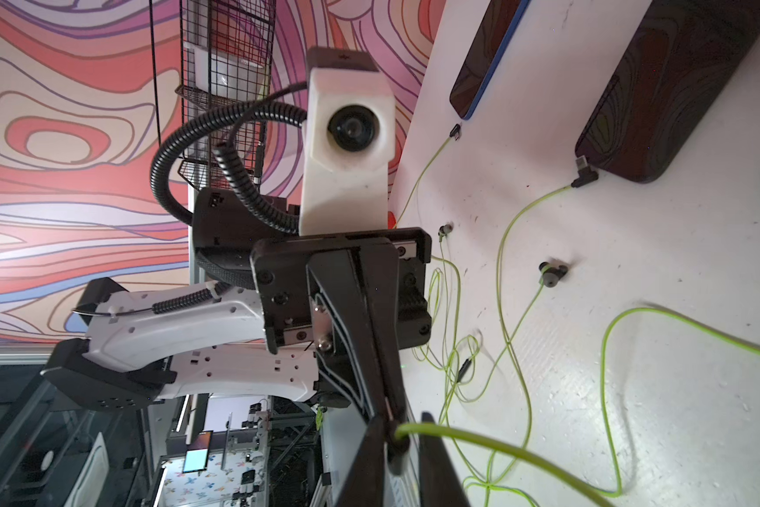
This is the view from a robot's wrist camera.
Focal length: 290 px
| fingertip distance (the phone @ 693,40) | 10.8 in. |
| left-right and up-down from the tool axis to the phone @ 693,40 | 7.2 in right; 4.8 in up. |
